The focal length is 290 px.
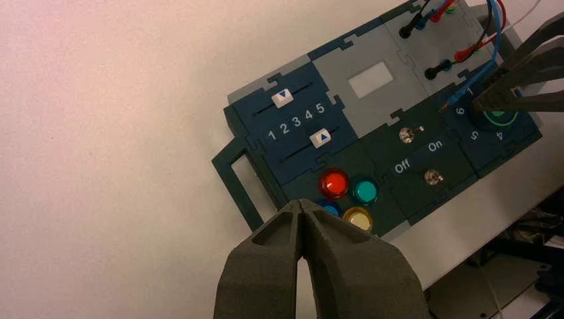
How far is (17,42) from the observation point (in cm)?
36.5

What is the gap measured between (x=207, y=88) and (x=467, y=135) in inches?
12.81

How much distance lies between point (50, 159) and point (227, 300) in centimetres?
39.6

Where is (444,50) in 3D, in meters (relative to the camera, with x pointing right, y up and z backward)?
(0.191, 0.131, -0.335)

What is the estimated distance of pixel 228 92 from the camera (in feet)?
1.275

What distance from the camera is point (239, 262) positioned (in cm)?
7.8

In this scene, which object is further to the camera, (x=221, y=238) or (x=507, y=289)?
(x=507, y=289)

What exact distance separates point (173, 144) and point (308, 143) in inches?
7.19

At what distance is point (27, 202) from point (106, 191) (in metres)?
0.091

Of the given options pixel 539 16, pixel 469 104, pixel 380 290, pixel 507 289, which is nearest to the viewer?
pixel 380 290

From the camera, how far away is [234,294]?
0.070 m

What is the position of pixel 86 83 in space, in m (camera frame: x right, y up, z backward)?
(-0.252, 0.102, -0.369)

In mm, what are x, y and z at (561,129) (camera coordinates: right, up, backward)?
(432, 50, -441)

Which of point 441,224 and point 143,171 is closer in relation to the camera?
point 143,171

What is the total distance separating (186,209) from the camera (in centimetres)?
36.8

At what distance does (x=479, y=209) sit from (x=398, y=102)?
227 mm

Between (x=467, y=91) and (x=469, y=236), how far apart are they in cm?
20.9

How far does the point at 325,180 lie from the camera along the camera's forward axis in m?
0.295

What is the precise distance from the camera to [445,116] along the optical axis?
1.070 feet

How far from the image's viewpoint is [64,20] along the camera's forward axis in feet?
1.227

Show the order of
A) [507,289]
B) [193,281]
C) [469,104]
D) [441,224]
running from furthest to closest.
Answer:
[507,289] > [441,224] > [193,281] > [469,104]

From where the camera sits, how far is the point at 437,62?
333 millimetres

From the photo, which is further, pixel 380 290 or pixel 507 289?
pixel 507 289
